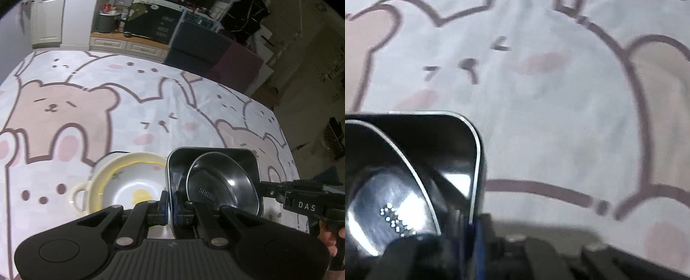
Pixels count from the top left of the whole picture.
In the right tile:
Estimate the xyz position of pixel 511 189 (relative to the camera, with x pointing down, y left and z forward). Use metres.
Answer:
(0.046, 0.005, 0.343)

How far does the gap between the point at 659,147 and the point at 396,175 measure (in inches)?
10.12

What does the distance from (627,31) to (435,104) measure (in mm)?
240

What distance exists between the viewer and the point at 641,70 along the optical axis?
38.9 centimetres

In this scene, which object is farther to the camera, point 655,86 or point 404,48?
point 404,48

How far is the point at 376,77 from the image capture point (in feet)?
1.415

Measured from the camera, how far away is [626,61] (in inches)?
15.64

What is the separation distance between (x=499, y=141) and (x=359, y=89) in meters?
0.195

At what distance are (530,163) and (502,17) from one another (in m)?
0.205

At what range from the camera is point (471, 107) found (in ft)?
1.279

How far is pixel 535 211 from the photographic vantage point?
331 millimetres

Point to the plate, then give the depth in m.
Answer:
(365, 187), 0.191 m

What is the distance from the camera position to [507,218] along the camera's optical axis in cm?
33.0

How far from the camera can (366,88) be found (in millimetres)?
425

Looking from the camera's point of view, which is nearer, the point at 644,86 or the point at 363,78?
the point at 644,86

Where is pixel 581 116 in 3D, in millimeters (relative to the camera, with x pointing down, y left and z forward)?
(-23, -64, 371)

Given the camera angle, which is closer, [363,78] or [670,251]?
[670,251]

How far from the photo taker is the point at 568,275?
78 mm
